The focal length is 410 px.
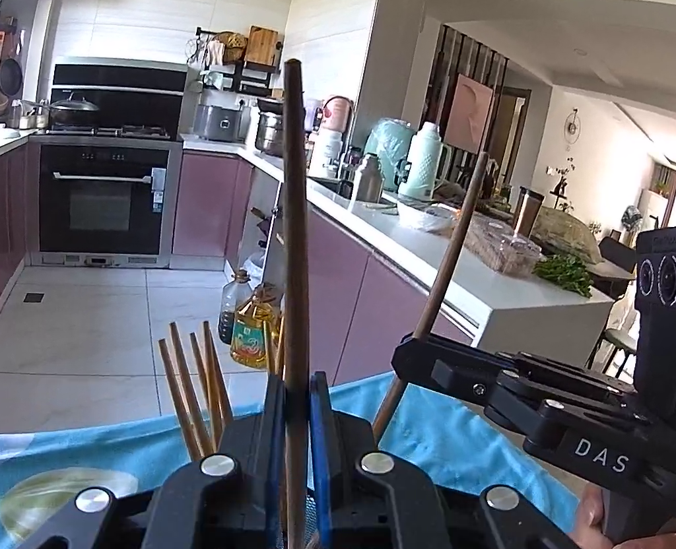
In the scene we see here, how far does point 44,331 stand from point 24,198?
2.880 feet

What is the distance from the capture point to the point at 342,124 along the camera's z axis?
176.9 centimetres

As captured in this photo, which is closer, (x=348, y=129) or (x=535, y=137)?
(x=348, y=129)

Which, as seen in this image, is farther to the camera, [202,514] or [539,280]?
[539,280]

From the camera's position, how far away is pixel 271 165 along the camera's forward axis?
1.77 m

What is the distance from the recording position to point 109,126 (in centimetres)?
207.7

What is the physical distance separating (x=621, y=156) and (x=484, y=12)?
133.90 inches

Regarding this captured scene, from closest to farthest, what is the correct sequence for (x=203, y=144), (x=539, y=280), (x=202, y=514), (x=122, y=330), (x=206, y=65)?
1. (x=202, y=514)
2. (x=539, y=280)
3. (x=122, y=330)
4. (x=203, y=144)
5. (x=206, y=65)

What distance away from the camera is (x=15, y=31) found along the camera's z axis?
5.410 ft

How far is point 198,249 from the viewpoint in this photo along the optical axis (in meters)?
2.42

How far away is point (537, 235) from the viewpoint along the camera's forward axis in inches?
82.42

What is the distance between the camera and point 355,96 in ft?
5.76

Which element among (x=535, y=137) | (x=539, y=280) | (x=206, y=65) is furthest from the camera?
(x=535, y=137)

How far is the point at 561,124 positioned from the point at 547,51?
109.8cm

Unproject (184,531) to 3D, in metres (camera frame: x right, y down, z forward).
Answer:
(-0.026, 0.045, 0.057)

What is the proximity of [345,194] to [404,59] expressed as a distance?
2.901 feet

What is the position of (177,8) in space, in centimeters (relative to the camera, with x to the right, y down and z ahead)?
(-102.9, -182.4, 217.4)

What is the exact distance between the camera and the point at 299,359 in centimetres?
11.7

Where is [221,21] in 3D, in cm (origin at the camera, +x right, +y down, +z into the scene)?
(-76.0, -177.3, 234.9)

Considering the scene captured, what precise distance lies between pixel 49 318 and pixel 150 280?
694 millimetres

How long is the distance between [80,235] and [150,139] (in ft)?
2.32

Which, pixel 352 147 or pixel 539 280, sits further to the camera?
pixel 352 147

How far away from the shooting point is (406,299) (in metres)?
0.92
